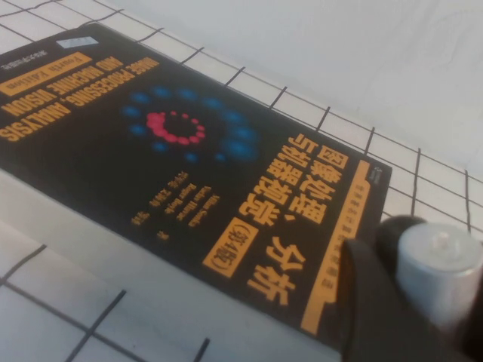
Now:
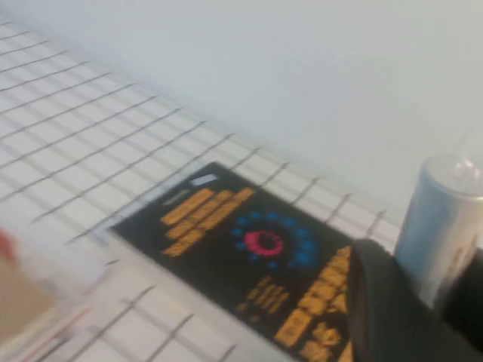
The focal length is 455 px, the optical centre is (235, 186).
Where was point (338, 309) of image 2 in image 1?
[299, 216]
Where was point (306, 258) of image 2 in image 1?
[242, 149]
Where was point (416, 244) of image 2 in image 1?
moved
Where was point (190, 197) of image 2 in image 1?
[52, 62]
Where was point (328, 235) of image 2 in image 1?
[272, 121]
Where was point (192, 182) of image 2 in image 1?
[58, 43]
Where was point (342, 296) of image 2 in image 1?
[302, 198]
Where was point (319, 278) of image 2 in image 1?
[265, 175]
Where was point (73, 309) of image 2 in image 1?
out of view
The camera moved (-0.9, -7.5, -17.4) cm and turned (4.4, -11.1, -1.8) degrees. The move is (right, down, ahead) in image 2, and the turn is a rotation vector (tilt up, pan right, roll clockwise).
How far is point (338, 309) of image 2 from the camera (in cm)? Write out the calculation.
Same point in image 1: (299, 216)
Lens distortion: small
With the camera's turn undone = (299, 216) rotated by (-4.4, 11.1, 1.8) degrees = (392, 257)
Parallax in x = 392 − 338 = 54 px
Pixels from centre = 392 − 235 = 157 px
Depth = (focal length × move right − pixels from centre × move ahead) / parallax = (455 × (-0.9) − 157 × (-17.4)) / 54 = (-409.5 − (-2731.8)) / 54 = 2322.3 / 54 = 43.0 cm
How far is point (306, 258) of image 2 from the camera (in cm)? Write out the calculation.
Same point in image 1: (242, 149)
Lens distortion: small
With the camera's turn undone = (242, 149) rotated by (-4.4, 11.1, 1.8) degrees = (332, 185)
Parallax in y = 185 − 258 = -73 px
Pixels from centre = 185 − 186 = -1 px
Depth = (focal length × move down − pixels from centre × move ahead) / parallax = (455 × (-7.5) − (-1) × (-17.4)) / (-73) = (-3412.5 − 17.4) / (-73) = -3429.9 / (-73) = 47.0 cm
